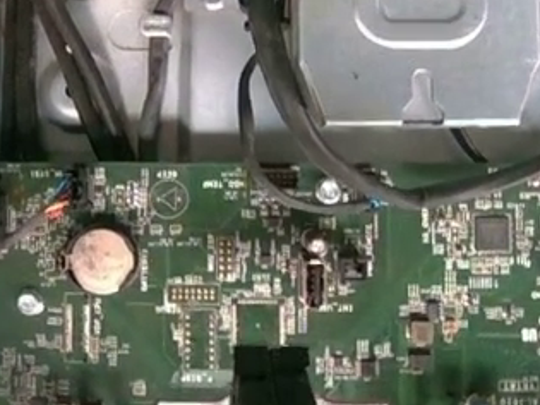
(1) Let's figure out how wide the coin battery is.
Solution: 21 millimetres
